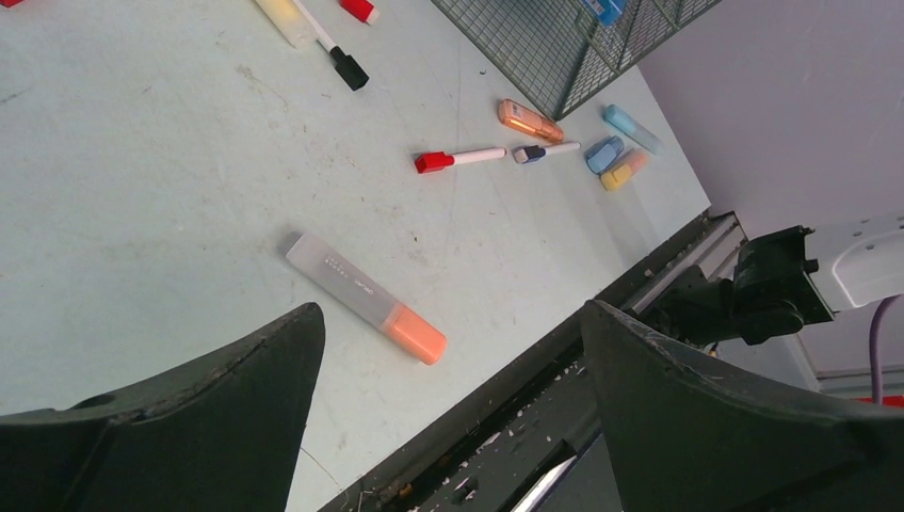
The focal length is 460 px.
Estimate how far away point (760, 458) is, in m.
0.062
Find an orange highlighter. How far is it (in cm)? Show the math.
Position in the image: (311, 256)
Endpoints: (294, 243), (441, 353)
Size in pixels = sqrt((441 - 294)^2 + (353 - 243)^2) = 184 px
True size: about 11.8 cm
Distance = focal length * true size / size in pixels = 460 * 11.8 / 184 = 29.5 cm
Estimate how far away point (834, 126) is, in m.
0.608
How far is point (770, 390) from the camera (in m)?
0.076
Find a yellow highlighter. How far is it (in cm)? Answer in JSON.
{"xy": [626, 168], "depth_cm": 53.9}
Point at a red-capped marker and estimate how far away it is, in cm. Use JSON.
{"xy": [431, 162], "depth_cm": 36.3}
